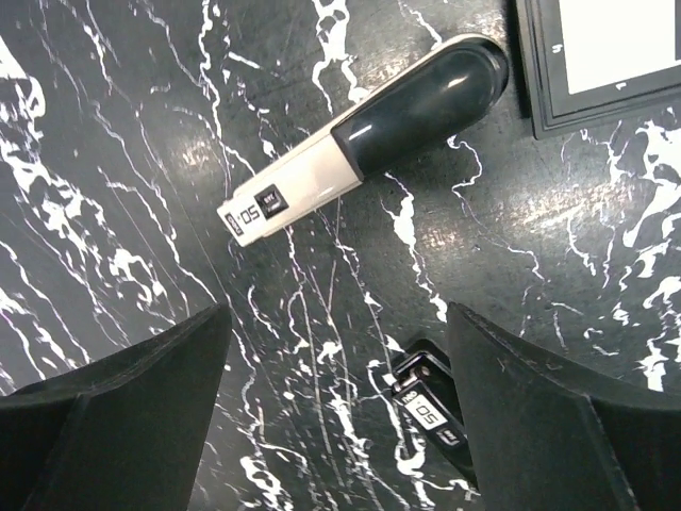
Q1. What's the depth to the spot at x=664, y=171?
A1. 0.190 m from the camera.

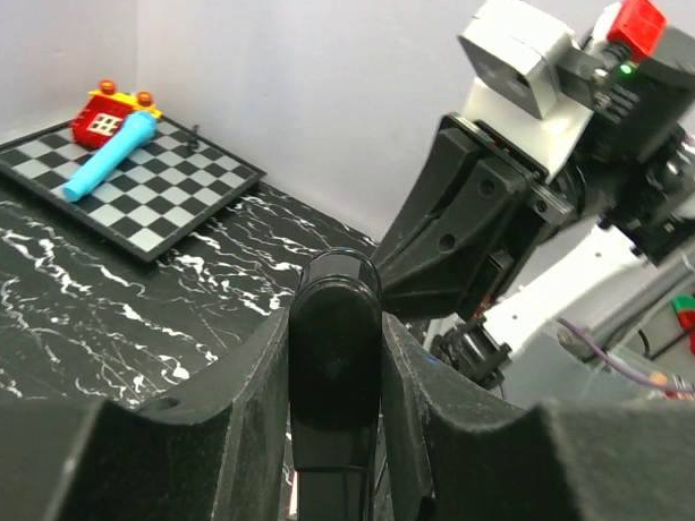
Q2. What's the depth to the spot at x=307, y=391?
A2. 0.132 m from the camera.

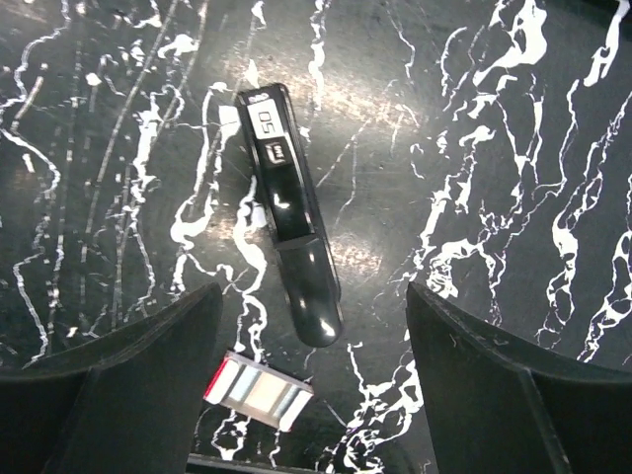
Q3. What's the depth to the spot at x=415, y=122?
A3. 0.244 m from the camera.

